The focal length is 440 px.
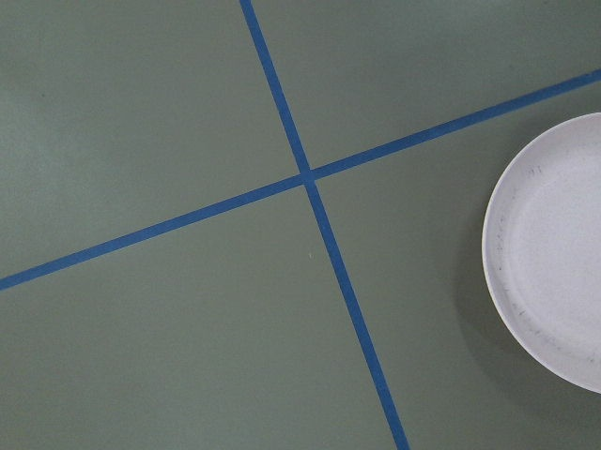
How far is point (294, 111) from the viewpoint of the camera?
39.7 cm

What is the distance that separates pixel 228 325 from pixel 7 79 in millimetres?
316

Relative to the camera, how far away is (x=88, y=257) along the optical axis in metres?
0.395

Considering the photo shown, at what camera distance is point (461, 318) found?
376 millimetres

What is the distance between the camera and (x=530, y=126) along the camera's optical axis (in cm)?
38.9

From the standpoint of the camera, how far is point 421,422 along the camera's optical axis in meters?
0.369

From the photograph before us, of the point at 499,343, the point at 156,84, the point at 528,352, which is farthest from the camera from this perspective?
the point at 156,84

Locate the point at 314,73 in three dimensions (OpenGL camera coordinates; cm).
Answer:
(1.2, 14.1, -39.9)

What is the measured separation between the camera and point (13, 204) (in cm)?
40.2

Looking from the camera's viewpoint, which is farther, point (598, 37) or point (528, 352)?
point (598, 37)

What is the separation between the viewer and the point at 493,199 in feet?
1.171

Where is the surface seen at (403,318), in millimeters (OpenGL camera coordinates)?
(88, -78, -377)

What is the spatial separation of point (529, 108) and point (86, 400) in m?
0.471

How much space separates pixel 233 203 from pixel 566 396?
0.330 m

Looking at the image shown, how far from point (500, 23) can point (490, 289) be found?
0.791ft

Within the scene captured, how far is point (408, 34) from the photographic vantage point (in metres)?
0.399

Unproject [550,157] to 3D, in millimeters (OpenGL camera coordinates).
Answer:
(213, 60, -372)

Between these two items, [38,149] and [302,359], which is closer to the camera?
[302,359]

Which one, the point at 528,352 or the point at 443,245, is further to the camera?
the point at 443,245

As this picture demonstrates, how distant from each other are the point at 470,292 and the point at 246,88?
0.889 feet

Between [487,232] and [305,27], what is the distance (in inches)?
9.66

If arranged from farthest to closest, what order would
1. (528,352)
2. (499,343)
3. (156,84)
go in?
1. (156,84)
2. (499,343)
3. (528,352)

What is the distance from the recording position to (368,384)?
373 mm
